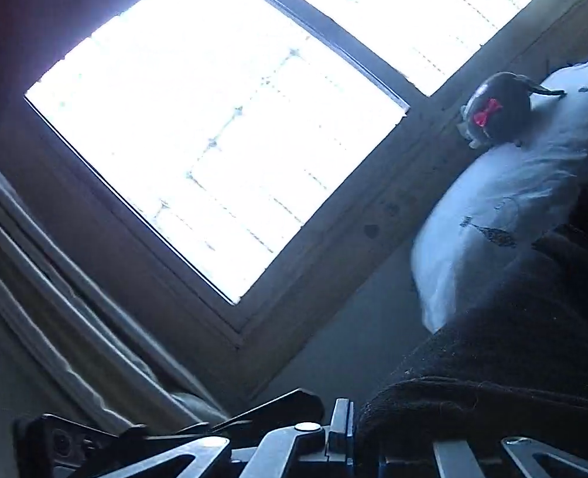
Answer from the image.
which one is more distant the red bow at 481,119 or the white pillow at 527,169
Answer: the red bow
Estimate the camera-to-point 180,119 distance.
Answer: 1.186 m
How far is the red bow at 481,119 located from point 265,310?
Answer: 0.686 m
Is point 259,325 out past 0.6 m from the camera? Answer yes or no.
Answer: yes
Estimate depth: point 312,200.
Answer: 1.105 m
